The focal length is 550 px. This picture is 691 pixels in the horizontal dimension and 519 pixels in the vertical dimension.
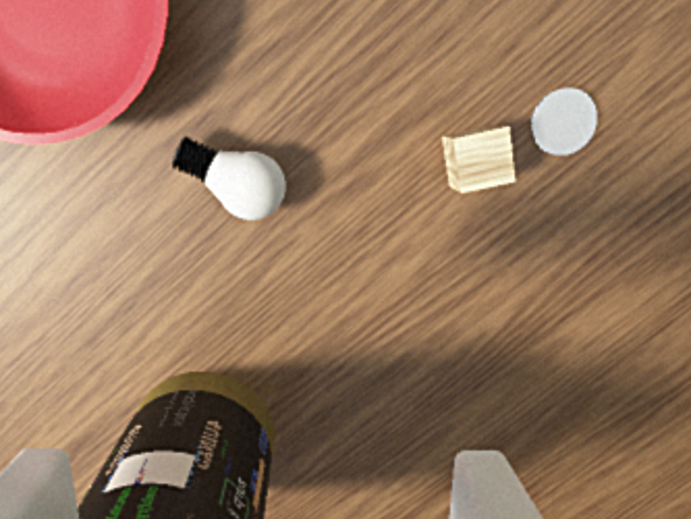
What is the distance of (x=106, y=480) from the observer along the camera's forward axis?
0.154 m

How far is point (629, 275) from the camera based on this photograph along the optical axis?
0.210 metres

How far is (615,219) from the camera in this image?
0.670 feet

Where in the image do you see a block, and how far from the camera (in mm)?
(478, 158), 179 mm

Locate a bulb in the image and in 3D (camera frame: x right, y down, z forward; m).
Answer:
(235,177), at (-0.035, -0.025, 0.173)

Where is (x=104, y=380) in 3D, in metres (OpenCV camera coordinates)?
(-0.095, 0.048, 0.212)

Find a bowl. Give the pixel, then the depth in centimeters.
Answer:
(15,1), 17.3 centimeters

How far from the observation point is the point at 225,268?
20.2cm

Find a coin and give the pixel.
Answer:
(563, 121)

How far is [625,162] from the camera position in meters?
0.199

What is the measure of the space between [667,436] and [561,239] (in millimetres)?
99

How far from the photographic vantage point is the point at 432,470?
229 millimetres

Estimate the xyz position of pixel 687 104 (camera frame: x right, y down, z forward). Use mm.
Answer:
(115, -52, 195)

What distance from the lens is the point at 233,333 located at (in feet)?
0.686

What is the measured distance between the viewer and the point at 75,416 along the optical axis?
21.6 cm
